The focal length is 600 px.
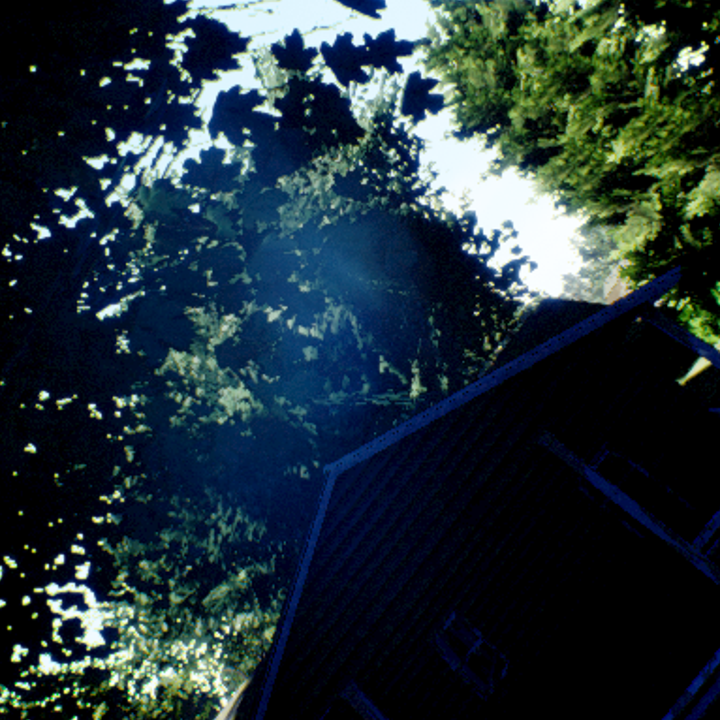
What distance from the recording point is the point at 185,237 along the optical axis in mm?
4744

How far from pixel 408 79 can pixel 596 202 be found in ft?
74.9

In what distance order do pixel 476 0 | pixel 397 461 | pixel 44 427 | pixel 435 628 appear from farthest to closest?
1. pixel 476 0
2. pixel 435 628
3. pixel 397 461
4. pixel 44 427

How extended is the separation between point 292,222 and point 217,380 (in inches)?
346

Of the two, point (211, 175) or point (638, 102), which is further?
point (638, 102)

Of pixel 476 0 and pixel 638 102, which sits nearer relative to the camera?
pixel 638 102

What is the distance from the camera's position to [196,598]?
29.1m

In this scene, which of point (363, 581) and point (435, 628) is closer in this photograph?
point (363, 581)

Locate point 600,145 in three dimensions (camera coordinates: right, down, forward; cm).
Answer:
(994, -889, 2401)

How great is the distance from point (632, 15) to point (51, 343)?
18943mm

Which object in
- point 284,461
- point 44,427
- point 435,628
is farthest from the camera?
point 284,461

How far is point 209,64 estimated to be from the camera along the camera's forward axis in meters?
4.20

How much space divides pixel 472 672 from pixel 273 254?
19.0 metres

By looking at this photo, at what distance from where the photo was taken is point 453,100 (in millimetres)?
27102

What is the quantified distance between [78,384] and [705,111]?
70.9 ft

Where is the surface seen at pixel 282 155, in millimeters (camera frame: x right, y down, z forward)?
(-602, -1596, 4483)

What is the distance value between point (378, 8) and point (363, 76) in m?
0.63

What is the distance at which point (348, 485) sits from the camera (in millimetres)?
10419

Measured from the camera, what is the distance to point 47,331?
12.9 ft

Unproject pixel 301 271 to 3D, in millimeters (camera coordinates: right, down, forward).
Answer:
(-507, -776, 5122)

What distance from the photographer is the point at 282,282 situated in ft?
16.6

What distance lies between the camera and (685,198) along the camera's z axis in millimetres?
23027

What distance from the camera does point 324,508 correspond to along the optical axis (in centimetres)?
997
